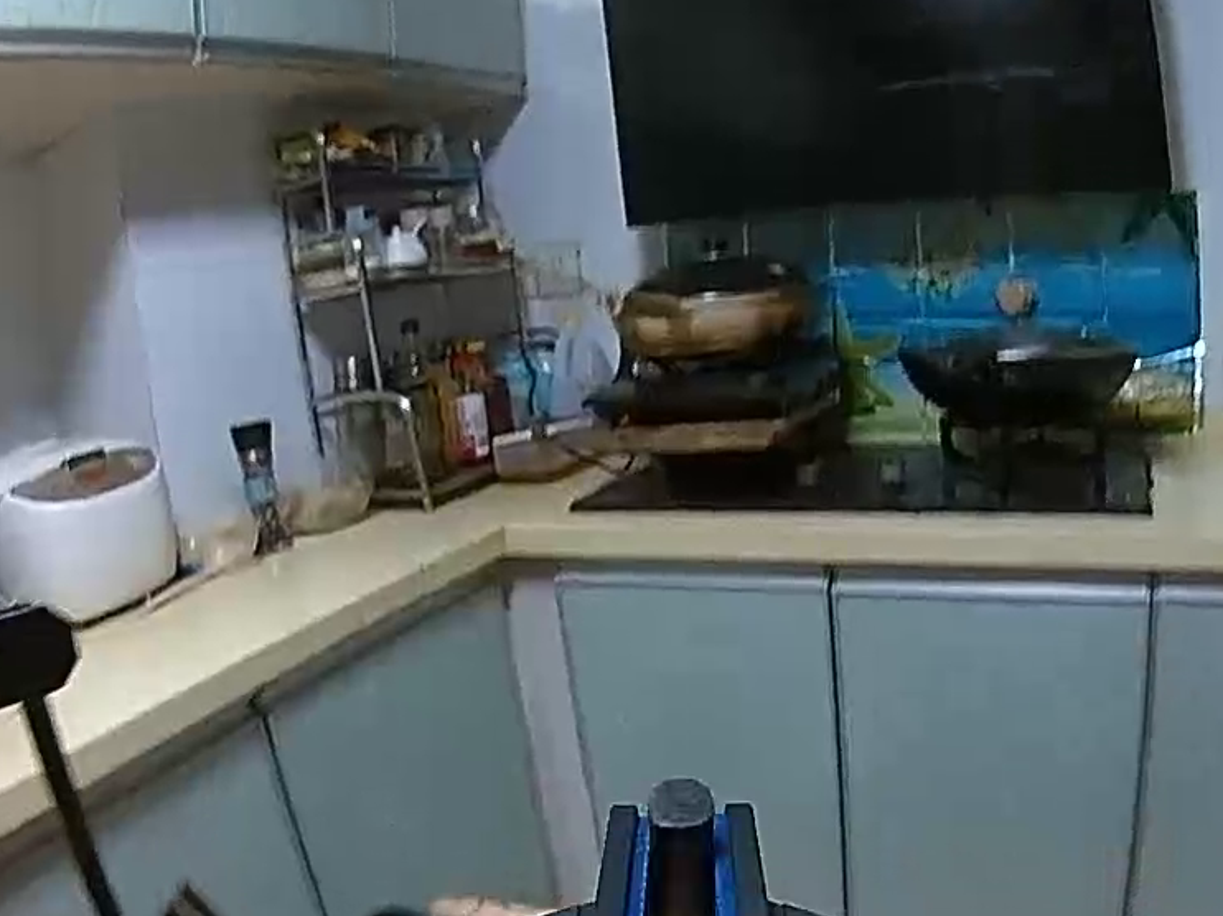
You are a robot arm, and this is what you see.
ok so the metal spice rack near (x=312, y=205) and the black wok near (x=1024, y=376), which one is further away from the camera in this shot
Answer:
metal spice rack
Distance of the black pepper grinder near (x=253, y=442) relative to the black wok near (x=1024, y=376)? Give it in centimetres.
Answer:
99.5
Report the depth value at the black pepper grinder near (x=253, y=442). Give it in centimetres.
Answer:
128.3
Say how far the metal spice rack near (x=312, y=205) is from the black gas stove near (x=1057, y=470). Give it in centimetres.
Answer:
114.9
